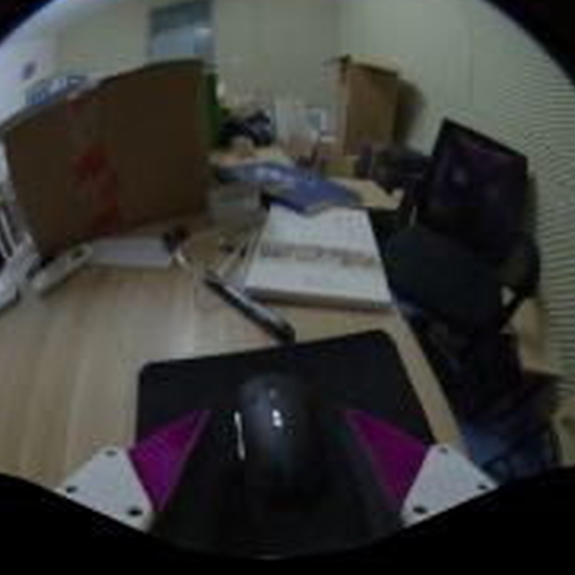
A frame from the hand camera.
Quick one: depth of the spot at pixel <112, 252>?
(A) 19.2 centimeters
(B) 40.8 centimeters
B
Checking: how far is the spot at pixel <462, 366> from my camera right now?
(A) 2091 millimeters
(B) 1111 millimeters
B
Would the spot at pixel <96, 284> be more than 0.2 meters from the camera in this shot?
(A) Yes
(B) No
A
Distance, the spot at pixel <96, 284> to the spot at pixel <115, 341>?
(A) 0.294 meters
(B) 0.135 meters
B
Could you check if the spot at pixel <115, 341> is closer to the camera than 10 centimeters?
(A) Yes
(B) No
B
